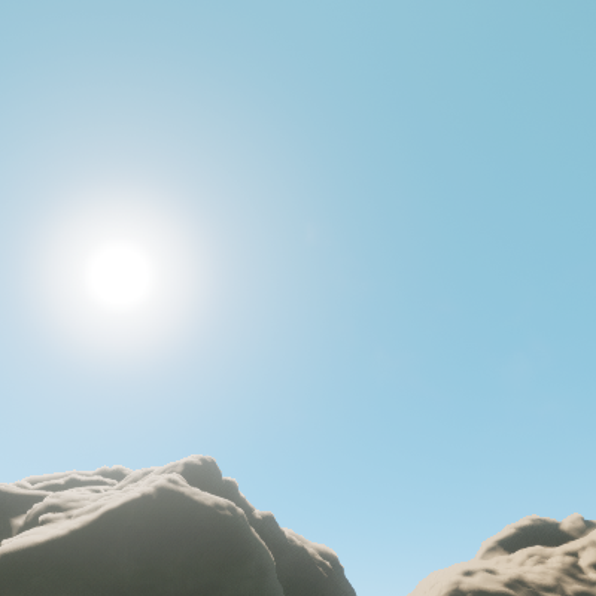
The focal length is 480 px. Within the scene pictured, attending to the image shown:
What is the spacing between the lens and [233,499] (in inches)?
2330

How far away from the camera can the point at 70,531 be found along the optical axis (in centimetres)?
3200

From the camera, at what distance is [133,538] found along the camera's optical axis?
34.4 m

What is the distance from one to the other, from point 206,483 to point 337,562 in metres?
24.5

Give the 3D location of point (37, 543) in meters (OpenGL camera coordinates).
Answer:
(-18.81, -18.17, -30.13)

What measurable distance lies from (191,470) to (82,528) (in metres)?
19.7

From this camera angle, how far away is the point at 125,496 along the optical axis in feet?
123

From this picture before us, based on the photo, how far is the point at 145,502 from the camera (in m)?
37.6

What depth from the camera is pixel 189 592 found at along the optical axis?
32.8 m

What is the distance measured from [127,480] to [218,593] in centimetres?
2298

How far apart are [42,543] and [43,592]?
489 centimetres

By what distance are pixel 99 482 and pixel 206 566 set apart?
86.1 feet

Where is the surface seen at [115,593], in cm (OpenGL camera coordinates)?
(-1339, -2218, -3060)

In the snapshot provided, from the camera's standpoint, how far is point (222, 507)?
41.4 metres

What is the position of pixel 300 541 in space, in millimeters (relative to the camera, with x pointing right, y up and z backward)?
(173, -34955, -61725)

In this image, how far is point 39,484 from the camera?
155 feet

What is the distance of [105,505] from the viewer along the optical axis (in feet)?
119

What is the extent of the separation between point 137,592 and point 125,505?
725 cm
